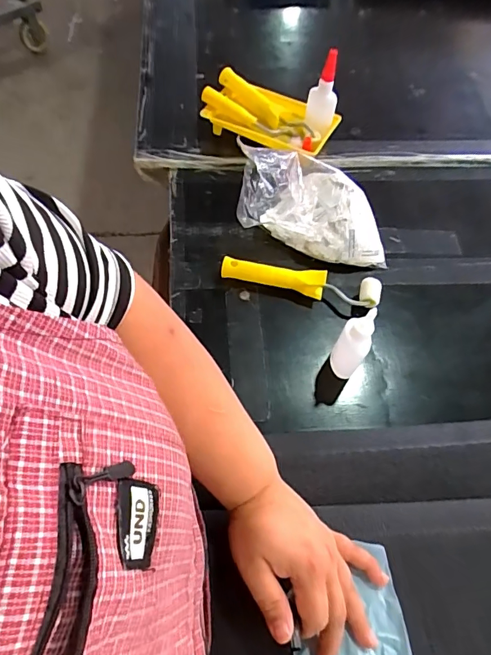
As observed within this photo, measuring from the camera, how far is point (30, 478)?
167 mm

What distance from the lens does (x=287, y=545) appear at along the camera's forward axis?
361 mm

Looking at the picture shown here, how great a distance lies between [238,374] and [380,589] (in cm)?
25.7

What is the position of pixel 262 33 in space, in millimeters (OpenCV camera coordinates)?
(35, -612, 938)

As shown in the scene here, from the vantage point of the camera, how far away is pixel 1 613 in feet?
0.480

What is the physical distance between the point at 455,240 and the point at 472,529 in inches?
15.55

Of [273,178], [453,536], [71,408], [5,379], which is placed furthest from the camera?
[273,178]

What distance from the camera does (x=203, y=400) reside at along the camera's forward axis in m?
0.362

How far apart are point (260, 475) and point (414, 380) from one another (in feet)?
0.818

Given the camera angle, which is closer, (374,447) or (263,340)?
(374,447)

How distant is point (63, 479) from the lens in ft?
0.583

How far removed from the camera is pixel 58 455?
0.591 feet

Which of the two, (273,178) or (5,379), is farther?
(273,178)

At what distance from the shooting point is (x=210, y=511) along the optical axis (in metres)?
0.439

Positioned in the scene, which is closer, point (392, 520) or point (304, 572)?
point (304, 572)

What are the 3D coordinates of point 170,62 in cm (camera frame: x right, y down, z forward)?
(-14.8, -52.1, 88.6)

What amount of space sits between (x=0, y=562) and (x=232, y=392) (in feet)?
0.828

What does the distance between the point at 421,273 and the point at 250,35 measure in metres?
0.648

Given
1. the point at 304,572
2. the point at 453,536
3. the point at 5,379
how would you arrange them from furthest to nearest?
the point at 453,536 > the point at 304,572 > the point at 5,379

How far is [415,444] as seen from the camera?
0.487 m

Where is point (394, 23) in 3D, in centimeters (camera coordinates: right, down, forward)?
(32.6, -66.2, 98.2)

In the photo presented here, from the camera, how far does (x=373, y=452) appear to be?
475mm

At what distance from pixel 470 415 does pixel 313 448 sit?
7.65 inches
